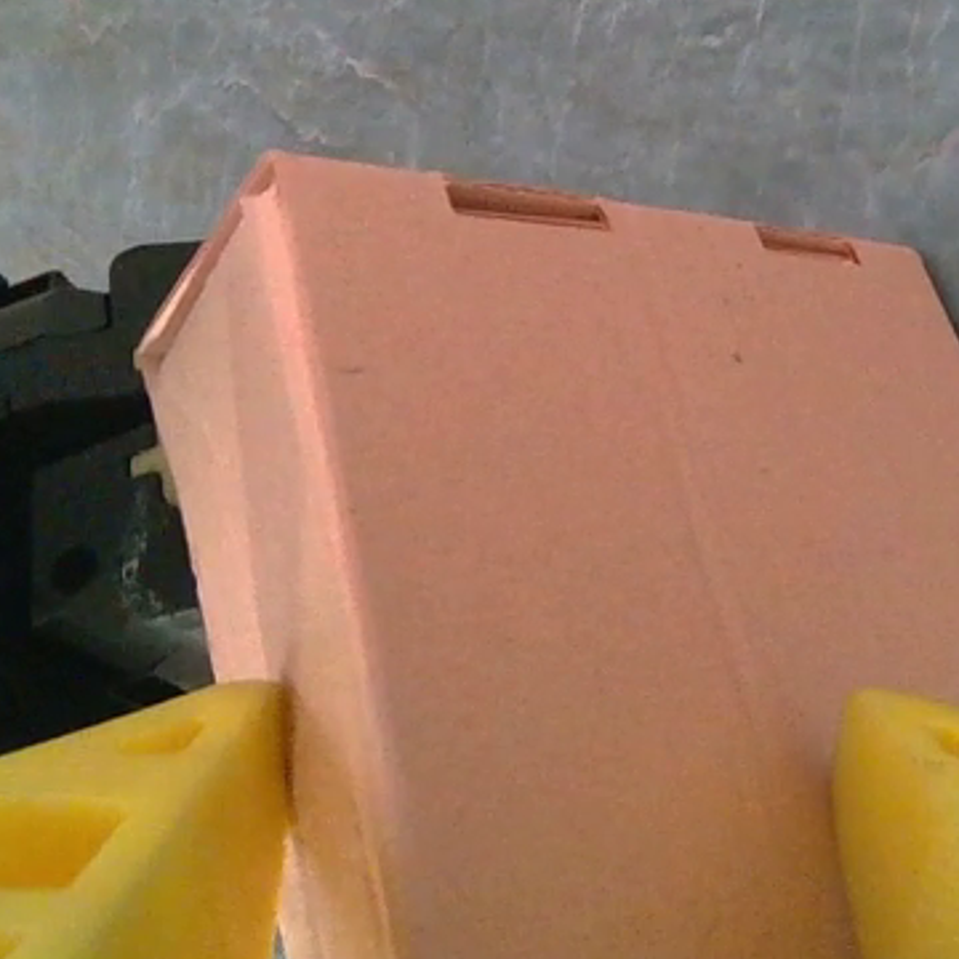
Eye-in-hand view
How much distance separates the camera from the salmon-orange thin-card paper box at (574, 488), in inches? Roughly is fine. -> 4 inches.
To get the salmon-orange thin-card paper box straight ahead of the gripper, up or down in its camera view? -> Up.
